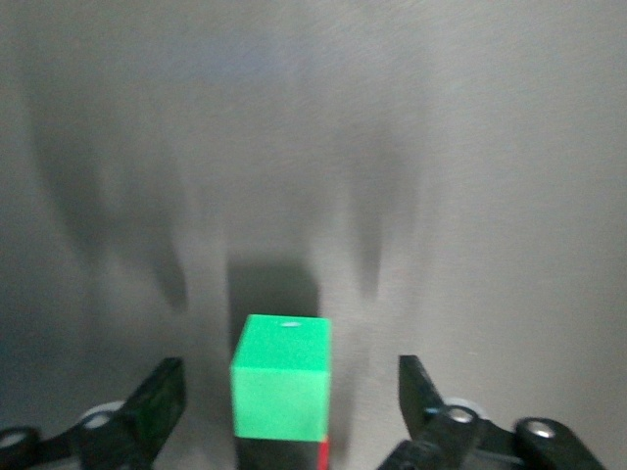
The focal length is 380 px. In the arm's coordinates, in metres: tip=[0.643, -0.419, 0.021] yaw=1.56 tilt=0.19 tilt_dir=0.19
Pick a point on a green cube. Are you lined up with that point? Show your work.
Green cube: pixel (281, 374)
Where the gripper would land: (292, 382)
Error right in the picture ≈ -0.003 m
Error up in the picture ≈ 0.019 m
Picture right, in the arm's axes = (cos(yaw), sin(yaw)) = (cos(1.56), sin(1.56)) = (0.011, 1.000)
Picture up, in the arm's axes = (-sin(yaw), cos(yaw)) = (-1.000, 0.011)
Move = error right × picture right + error up × picture up = -0.003 × (0.011, 1.000) + 0.019 × (-1.000, 0.011) = (-0.019, -0.003) m
Goal = tip + move = (0.643, -0.419) + (-0.019, -0.003) = (0.624, -0.422) m
Length of the move = √((-0.019)² + (-0.003)²) = 0.019 m
Lined up (within 0.02 m)? 0.019 < 0.02, so yes
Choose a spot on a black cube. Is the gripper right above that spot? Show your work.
Black cube: pixel (279, 455)
Where the gripper would land: (292, 382)
Error right in the picture ≈ -0.010 m
Error up in the picture ≈ -0.067 m
Picture right, in the arm's axes = (cos(yaw), sin(yaw)) = (cos(1.56), sin(1.56)) = (0.011, 1.000)
Picture up, in the arm's axes = (-sin(yaw), cos(yaw)) = (-1.000, 0.011)
Move = error right × picture right + error up × picture up = -0.010 × (0.011, 1.000) + (-0.067) × (-1.000, 0.011) = (0.067, -0.011) m
Goal = tip + move = (0.643, -0.419) + (0.067, -0.011) = (0.710, -0.430) m
Length of the move = √(0.067² + (-0.011)²) = 0.068 m
Lined up (within 0.02 m)? 0.068 ≥ 0.02, so no
